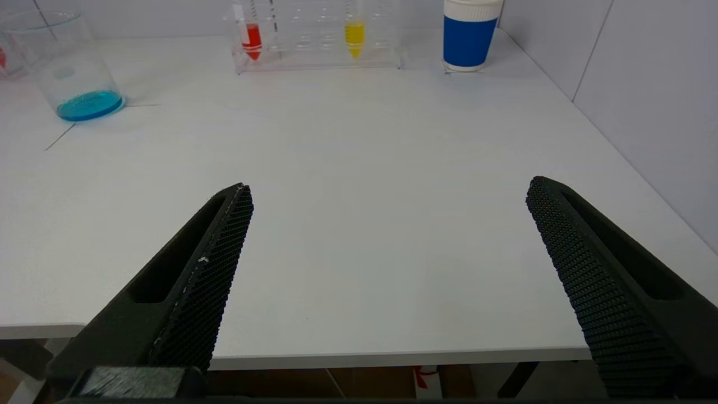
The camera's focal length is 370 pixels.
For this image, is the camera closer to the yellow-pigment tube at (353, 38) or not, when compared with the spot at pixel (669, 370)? Nope
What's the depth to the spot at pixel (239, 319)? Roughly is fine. Looks like 23 cm.
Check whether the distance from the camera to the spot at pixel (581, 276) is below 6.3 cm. Nope
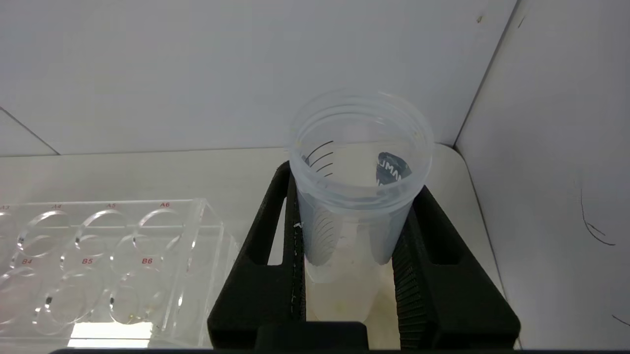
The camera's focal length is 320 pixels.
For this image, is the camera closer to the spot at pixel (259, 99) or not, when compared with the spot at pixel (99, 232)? Nope
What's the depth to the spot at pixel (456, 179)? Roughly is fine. Looks like 28 cm.
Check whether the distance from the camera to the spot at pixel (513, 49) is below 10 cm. Nope
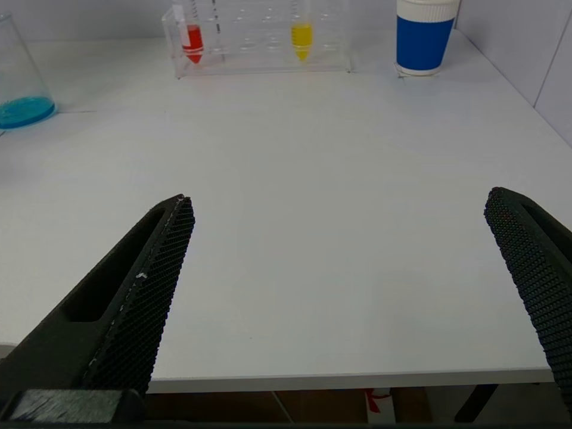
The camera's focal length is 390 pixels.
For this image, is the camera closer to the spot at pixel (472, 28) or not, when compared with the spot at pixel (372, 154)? Nope
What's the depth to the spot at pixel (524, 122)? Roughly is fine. Looks like 39 cm.
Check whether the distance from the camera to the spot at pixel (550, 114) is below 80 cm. Yep
